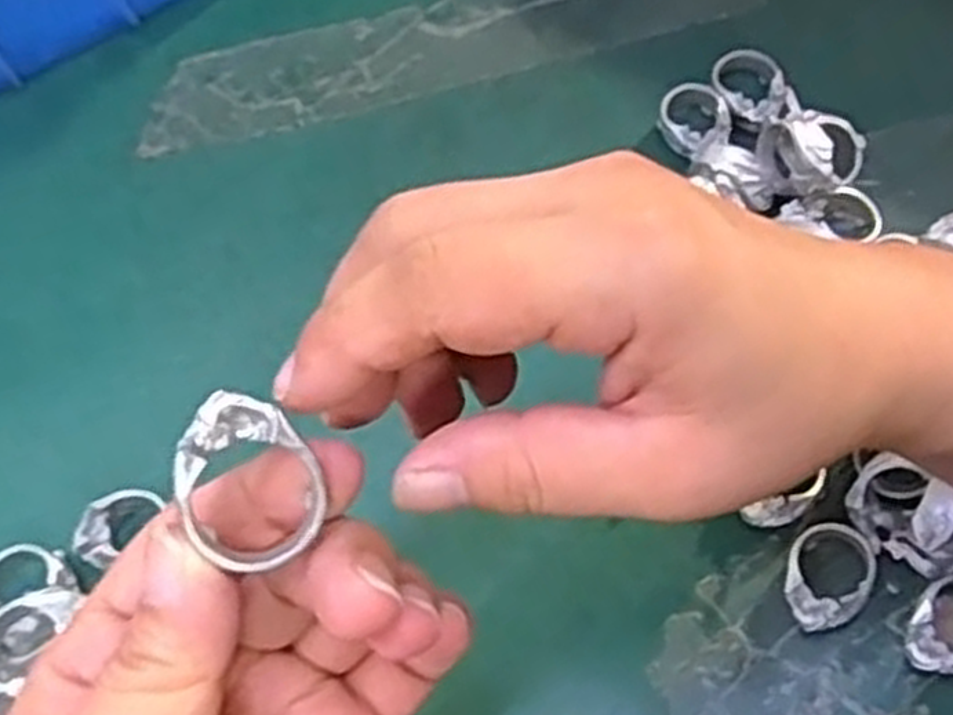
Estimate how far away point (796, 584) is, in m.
0.312
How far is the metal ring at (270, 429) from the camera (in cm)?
19.9
